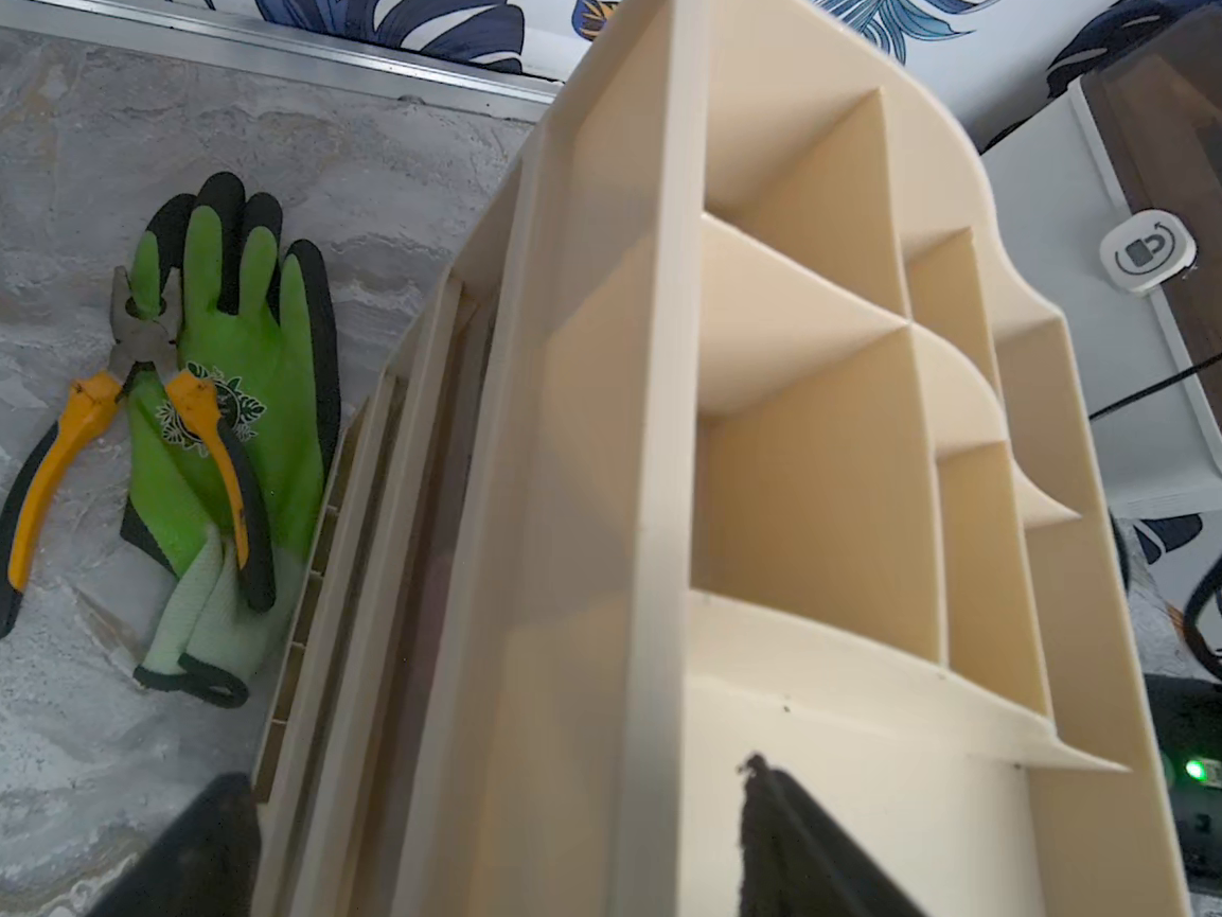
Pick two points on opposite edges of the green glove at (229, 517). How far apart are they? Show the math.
True size ≈ 23.9 cm
Edge pixels: (224, 704), (239, 181)
Size in the image = √((239 − 224)² + (704 − 181)²) = 523 px
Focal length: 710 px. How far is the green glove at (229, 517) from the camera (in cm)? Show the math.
Distance = focal length × true size ÷ size in the image = 710 × 23.9 ÷ 523 = 32.4 cm
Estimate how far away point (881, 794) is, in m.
0.155
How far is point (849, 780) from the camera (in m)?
0.151
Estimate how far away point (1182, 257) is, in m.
0.500
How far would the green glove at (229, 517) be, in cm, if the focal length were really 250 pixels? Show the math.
Distance = focal length × true size ÷ size in the image = 250 × 23.9 ÷ 523 = 11.4 cm
